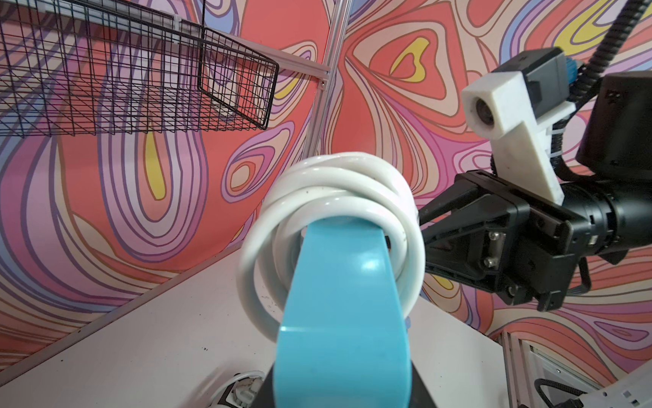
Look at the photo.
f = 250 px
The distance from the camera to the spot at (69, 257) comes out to four hundred eight millimetres.
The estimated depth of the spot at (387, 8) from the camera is six hundred thirty-eight millimetres.
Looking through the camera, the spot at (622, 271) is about five hundred twenty-seven millimetres away.
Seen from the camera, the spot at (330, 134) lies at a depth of eight hundred seven millimetres.
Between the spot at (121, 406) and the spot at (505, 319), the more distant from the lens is the spot at (505, 319).
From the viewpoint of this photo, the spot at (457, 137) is six hundred twenty-two millimetres away.
